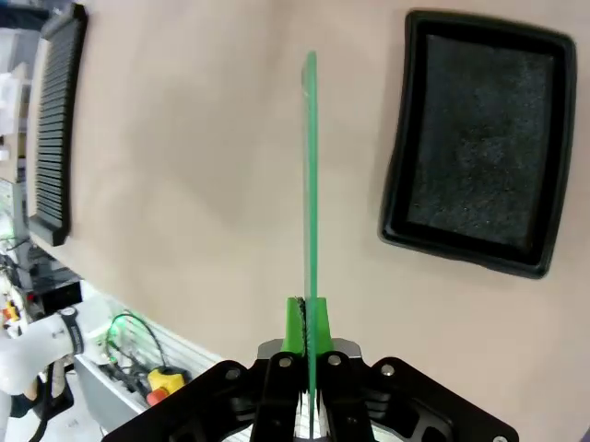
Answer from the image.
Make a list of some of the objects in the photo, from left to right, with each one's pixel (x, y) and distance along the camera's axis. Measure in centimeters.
- black ribbed rack: [64, 33]; 47.6 cm
- black plastic tray: [478, 169]; 22.6 cm

